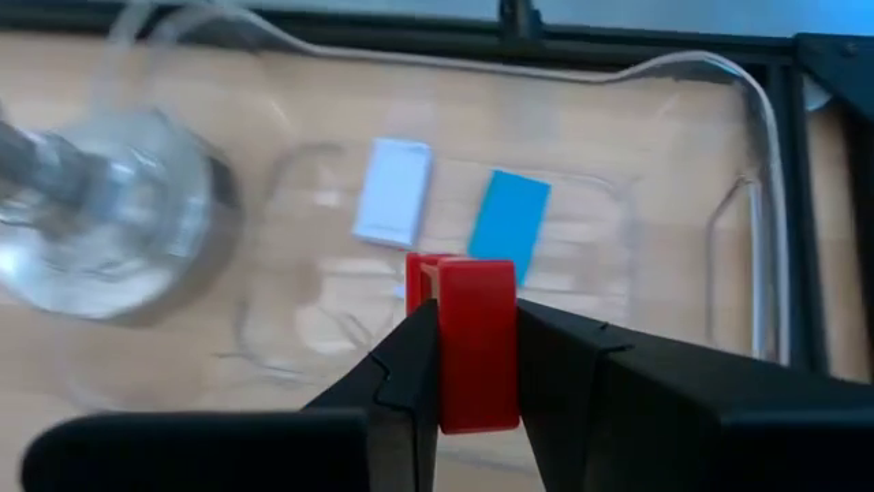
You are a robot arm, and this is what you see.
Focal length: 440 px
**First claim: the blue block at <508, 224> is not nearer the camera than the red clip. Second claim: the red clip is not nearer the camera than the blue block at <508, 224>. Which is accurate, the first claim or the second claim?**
the first claim

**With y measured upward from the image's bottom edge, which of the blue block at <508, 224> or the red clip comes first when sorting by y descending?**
the blue block

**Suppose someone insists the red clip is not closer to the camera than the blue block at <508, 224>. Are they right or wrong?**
wrong

